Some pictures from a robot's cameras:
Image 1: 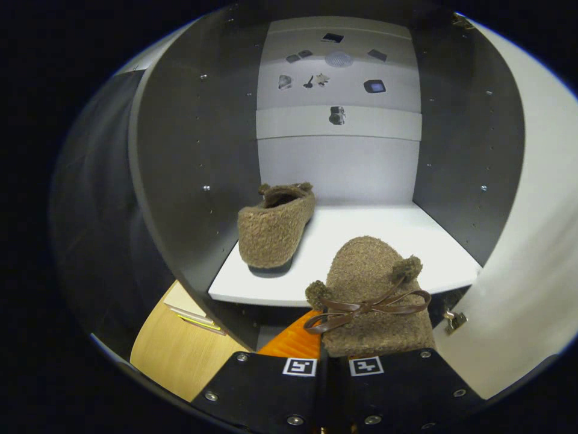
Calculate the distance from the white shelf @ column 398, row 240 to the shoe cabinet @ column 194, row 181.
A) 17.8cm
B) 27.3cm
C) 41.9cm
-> B
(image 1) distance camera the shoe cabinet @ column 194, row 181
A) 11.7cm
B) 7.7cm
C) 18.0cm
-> C
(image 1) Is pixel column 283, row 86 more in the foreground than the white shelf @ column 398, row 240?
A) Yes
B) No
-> B
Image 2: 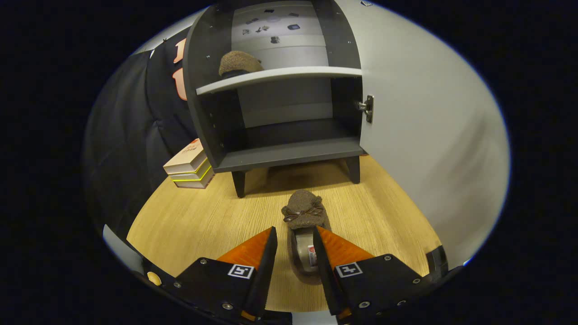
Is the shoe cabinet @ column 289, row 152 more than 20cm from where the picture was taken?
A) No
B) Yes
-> B
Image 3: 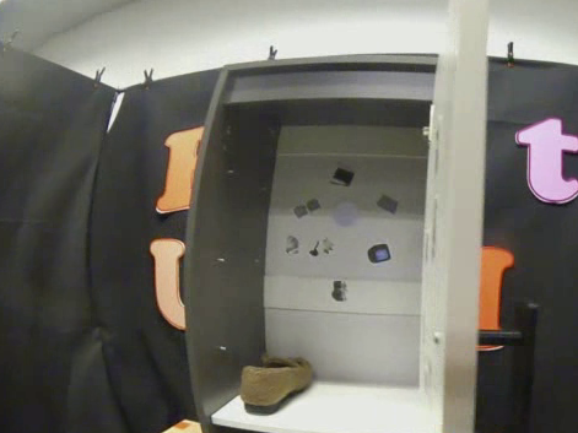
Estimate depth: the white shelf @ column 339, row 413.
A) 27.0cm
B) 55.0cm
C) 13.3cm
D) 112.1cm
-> B
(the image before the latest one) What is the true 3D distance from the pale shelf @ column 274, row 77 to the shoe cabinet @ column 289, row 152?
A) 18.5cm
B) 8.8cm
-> A
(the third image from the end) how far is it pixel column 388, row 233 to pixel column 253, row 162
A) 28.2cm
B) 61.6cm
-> A
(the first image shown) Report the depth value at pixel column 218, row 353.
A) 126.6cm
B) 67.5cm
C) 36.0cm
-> C
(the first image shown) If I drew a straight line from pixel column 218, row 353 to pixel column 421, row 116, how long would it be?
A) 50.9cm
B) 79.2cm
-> B
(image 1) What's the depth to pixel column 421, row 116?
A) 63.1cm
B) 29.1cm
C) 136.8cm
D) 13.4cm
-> B
